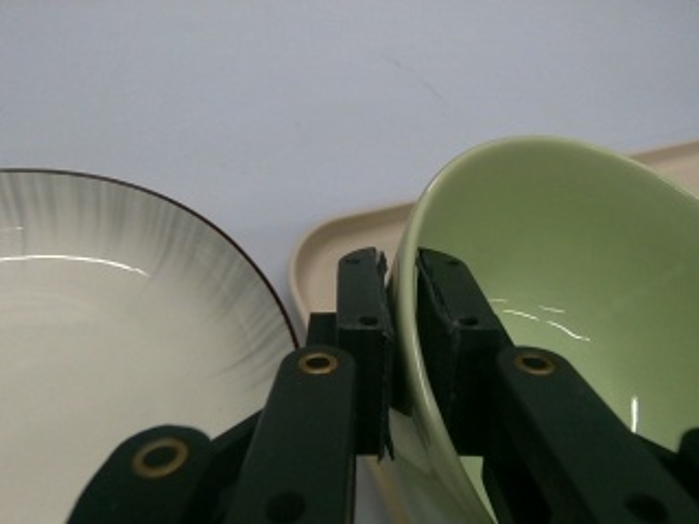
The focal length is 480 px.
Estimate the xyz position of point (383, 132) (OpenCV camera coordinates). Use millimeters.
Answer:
(19, -75, 273)

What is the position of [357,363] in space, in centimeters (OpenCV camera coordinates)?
(0.1, 1.6, 7.5)

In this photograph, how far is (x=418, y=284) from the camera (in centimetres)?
9.1

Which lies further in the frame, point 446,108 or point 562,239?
point 446,108

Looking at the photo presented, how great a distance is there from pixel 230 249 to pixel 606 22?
1.483 ft

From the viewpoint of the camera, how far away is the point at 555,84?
0.349m

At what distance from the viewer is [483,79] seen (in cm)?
33.2

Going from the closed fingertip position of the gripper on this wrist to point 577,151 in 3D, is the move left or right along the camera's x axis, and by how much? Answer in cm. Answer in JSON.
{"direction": "right", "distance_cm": 4.4}

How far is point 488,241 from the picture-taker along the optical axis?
134 millimetres

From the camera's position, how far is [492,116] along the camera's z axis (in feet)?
0.998

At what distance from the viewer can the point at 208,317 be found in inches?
6.58

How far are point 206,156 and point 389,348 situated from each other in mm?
188

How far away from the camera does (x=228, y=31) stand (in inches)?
12.14

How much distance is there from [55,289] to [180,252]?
1.78 inches

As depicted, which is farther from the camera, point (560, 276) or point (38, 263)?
point (38, 263)

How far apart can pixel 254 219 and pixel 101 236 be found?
6.4 centimetres

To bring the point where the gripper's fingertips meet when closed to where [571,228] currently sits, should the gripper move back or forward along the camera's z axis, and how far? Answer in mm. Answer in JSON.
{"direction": "forward", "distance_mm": 20}

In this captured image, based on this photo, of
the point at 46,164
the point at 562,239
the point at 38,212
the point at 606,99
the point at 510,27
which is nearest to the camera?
the point at 562,239

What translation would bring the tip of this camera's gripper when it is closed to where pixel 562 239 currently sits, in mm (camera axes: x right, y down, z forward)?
(52, -14, 23)

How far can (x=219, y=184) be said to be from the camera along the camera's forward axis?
224 millimetres

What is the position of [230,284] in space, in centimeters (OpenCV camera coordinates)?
(-4.1, 0.8, 16.5)

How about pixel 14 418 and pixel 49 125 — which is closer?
pixel 14 418

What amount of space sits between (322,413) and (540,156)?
0.271 ft

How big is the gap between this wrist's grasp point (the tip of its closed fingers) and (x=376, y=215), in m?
0.106

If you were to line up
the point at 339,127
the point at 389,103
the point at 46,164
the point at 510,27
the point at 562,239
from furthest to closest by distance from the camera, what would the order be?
the point at 510,27, the point at 389,103, the point at 339,127, the point at 46,164, the point at 562,239

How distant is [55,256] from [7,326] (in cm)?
2.8

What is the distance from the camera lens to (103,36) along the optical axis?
0.918 feet
